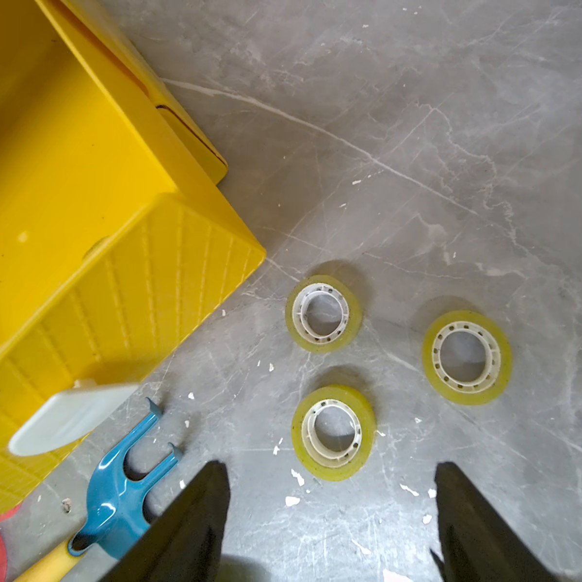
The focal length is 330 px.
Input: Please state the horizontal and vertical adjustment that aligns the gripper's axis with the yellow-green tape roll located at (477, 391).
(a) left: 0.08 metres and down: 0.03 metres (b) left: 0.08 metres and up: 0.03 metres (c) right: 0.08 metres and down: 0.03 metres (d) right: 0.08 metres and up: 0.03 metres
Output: c
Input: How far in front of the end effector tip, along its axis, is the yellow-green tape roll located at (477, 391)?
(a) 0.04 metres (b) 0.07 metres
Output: b
